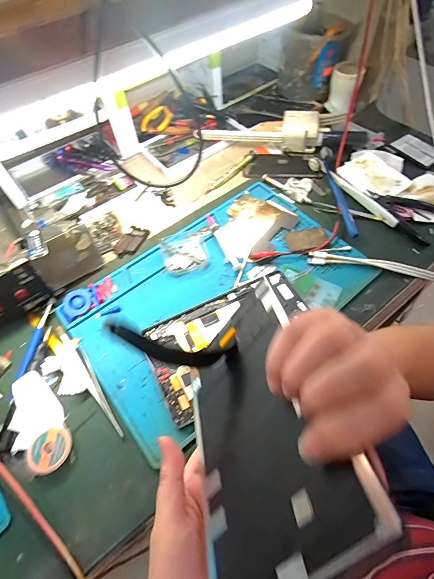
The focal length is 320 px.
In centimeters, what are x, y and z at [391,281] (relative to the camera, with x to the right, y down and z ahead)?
(23.6, -1.1, 43.9)

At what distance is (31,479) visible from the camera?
331 millimetres

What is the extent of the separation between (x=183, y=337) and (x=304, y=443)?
0.26 meters

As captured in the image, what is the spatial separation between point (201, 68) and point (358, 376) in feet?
2.23

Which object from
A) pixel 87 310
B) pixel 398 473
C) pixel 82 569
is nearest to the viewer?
pixel 82 569

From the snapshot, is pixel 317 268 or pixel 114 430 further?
pixel 317 268

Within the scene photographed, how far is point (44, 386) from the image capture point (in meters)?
0.38

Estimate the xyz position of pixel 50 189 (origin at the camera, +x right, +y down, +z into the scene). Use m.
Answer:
(-0.295, -0.176, 0.574)

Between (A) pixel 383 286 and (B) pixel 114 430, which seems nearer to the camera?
(B) pixel 114 430

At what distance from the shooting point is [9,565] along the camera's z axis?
299 mm

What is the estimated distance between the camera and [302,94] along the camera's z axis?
0.67 meters

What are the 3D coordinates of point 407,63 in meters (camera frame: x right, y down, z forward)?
(0.312, -0.370, 0.534)

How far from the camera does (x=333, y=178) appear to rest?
538 mm

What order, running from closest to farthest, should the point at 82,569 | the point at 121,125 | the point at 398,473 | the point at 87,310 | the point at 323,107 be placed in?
the point at 82,569
the point at 87,310
the point at 398,473
the point at 121,125
the point at 323,107

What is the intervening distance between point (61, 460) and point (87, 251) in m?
0.26

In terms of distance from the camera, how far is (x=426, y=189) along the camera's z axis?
50.8 cm

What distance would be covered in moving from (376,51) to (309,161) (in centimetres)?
20.3

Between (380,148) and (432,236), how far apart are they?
208mm

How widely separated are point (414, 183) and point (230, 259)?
13.17 inches

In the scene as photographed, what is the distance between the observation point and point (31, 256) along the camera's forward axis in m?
0.38

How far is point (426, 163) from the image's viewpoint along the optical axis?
0.56 meters

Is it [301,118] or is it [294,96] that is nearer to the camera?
[301,118]

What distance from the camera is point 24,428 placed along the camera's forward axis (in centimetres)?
35.3
